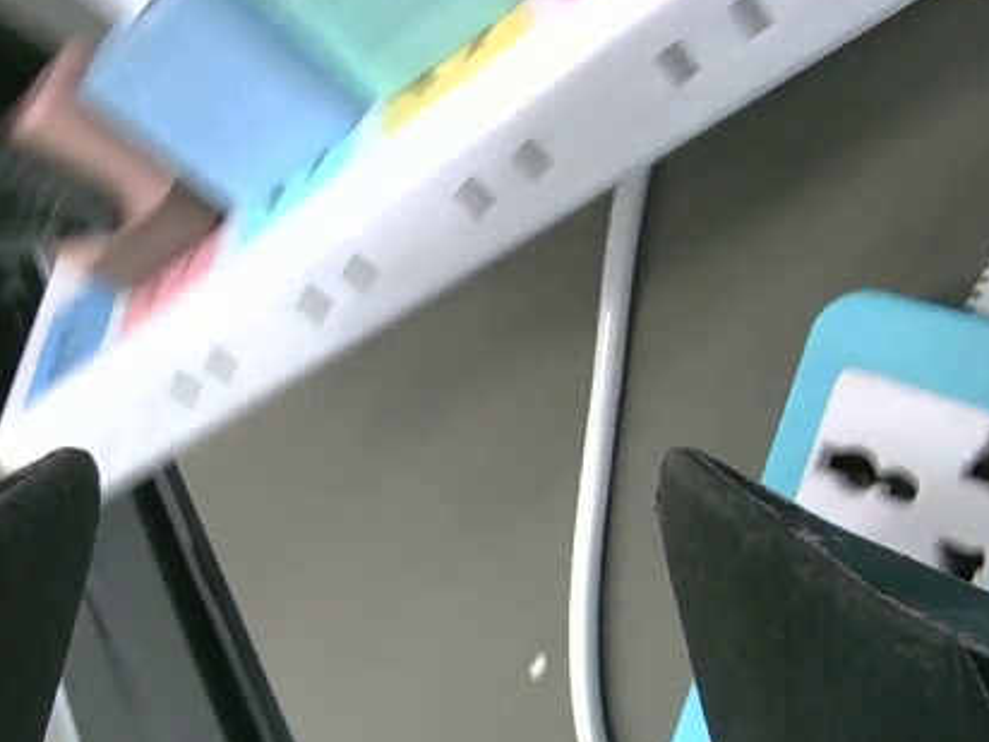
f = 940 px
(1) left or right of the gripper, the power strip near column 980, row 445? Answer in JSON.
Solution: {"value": "right"}
